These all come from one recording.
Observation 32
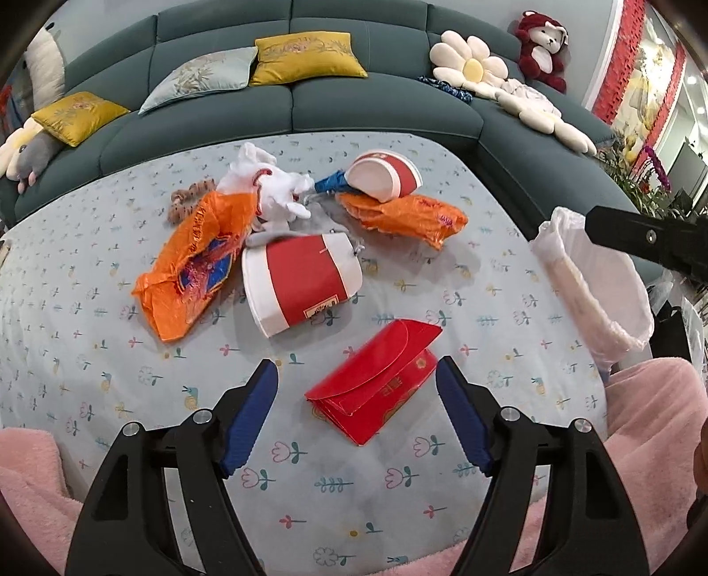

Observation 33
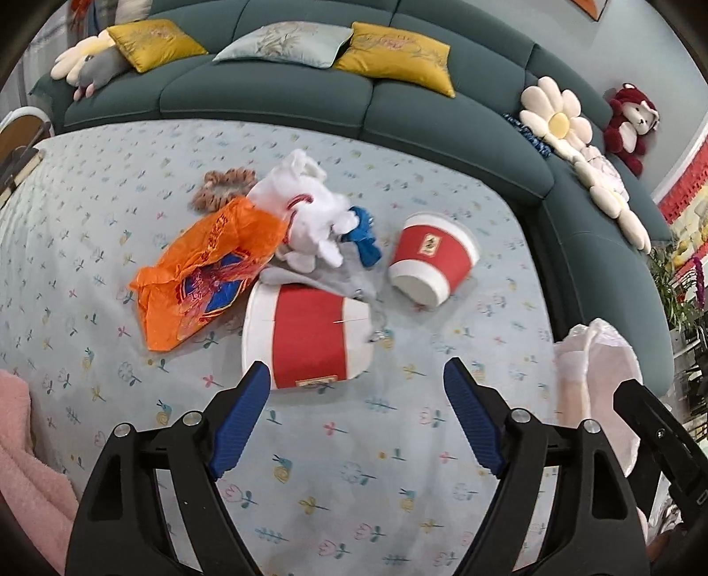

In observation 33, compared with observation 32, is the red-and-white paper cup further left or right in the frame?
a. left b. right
b
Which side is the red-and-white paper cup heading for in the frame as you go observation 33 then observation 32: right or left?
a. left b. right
a
